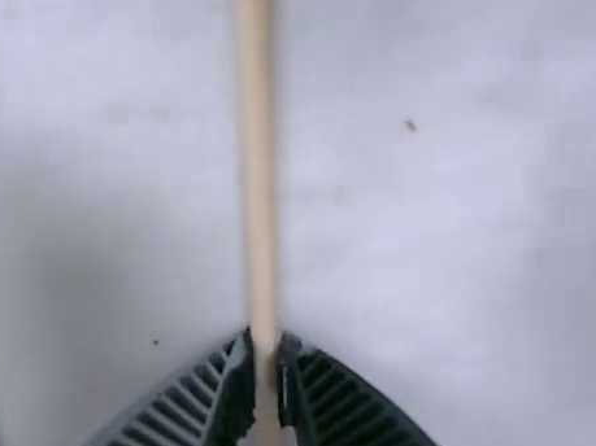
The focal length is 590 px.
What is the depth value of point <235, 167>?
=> 0.116 m
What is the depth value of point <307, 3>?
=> 0.099 m
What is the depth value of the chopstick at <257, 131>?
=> 0.109 m
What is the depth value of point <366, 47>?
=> 0.102 m
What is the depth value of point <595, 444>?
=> 0.144 m
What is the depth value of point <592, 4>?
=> 0.100 m
